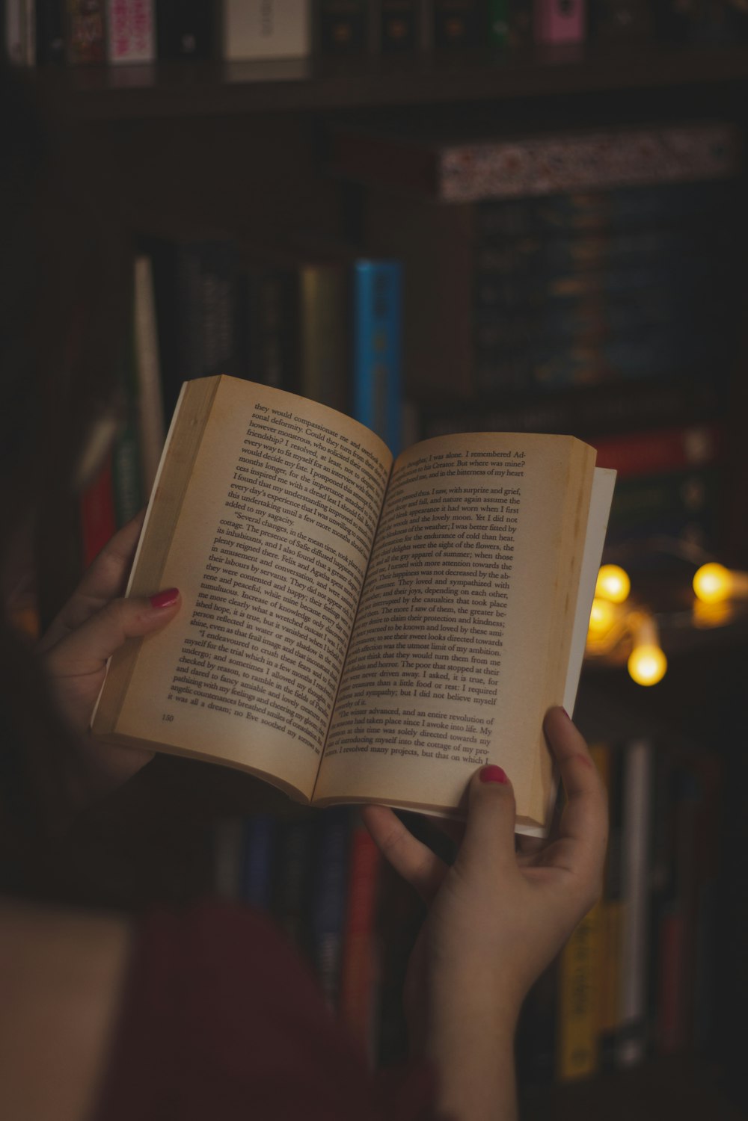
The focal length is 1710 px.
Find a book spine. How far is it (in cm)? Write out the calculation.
Pixel: (633, 903)
Edges: (631, 1065), (638, 740)
Span in the image = sqrt((638 - 631)^2 + (1065 - 740)^2) = 325 px
Physical span ≈ 22.7 cm
Distance from the camera = focal length * physical span / span in the image = 1710 * 22.7 / 325 = 119.4 cm
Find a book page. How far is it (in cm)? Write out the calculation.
Pixel: (256, 583)
Edges: (222, 761), (293, 394)
Span in the image = sqrt((293 - 222)^2 + (761 - 394)^2) = 374 px
Physical span ≈ 17.5 cm
Distance from the camera = focal length * physical span / span in the image = 1710 * 17.5 / 374 = 80.0 cm
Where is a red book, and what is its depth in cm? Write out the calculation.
Pixel: (360, 943)
Edges: (363, 826), (369, 1060)
Span in the image = sqrt((369 - 363)^2 + (1060 - 826)^2) = 234 px
Physical span ≈ 15.4 cm
Distance from the camera = focal length * physical span / span in the image = 1710 * 15.4 / 234 = 112.5 cm
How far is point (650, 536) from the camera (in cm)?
117.1
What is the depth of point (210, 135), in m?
1.103
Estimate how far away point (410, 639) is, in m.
0.787
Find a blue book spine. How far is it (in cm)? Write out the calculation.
Pixel: (379, 347)
Edges: (375, 260), (393, 453)
Span in the image = sqrt((393 - 375)^2 + (453 - 260)^2) = 194 px
Physical span ≈ 11.5 cm
Distance from the camera = focal length * physical span / span in the image = 1710 * 11.5 / 194 = 101.4 cm
